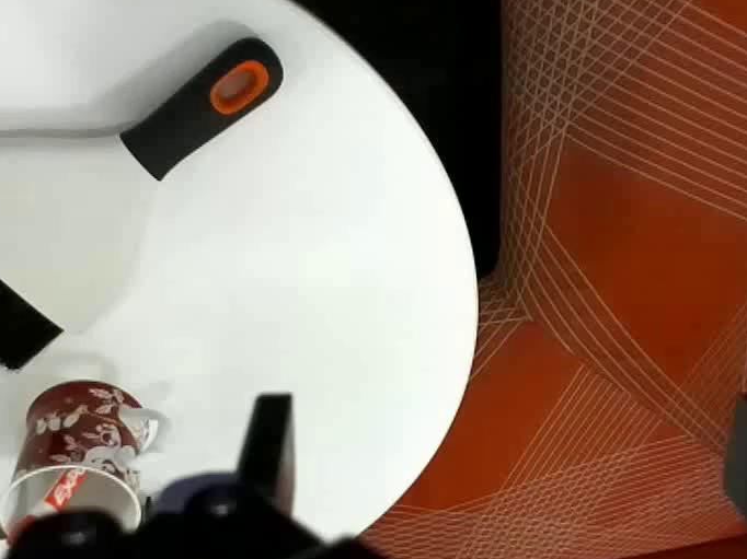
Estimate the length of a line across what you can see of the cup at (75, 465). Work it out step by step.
Physical span ~ 8.7 cm
Edge pixels: (20, 451), (140, 483)
Apparent span = sqrt((140 - 20)**2 + (483 - 451)**2) = 124 px
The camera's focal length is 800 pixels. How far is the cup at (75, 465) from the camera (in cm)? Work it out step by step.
Distance from the camera = focal length * physical span / apparent span = 800 * 8.7 / 124 = 56.1 cm
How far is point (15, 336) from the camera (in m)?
0.556
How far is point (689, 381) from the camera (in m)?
1.070
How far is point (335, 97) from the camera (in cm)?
49.8
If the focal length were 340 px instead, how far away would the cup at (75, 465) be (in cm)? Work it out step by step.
Distance from the camera = focal length * physical span / apparent span = 340 * 8.7 / 124 = 23.9 cm
